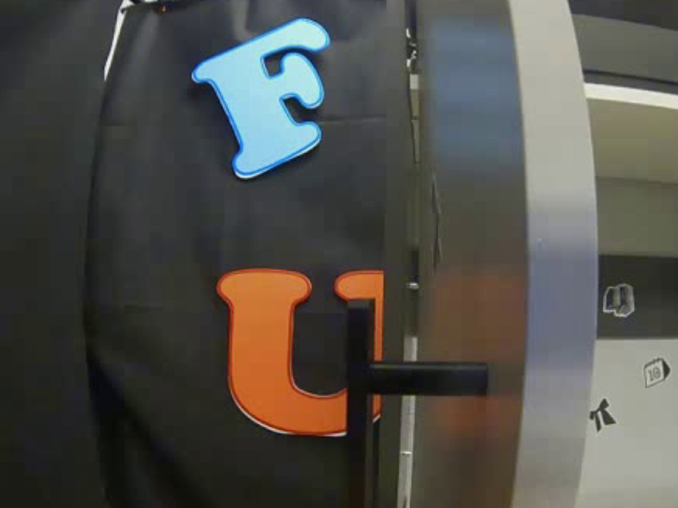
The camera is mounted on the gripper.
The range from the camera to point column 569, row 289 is ten centimetres.
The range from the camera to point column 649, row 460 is forty-nine centimetres.
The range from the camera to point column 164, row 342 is eighty centimetres.
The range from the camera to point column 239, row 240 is eighty centimetres.
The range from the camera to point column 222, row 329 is seventy-nine centimetres.
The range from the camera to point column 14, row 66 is sixty-three centimetres.
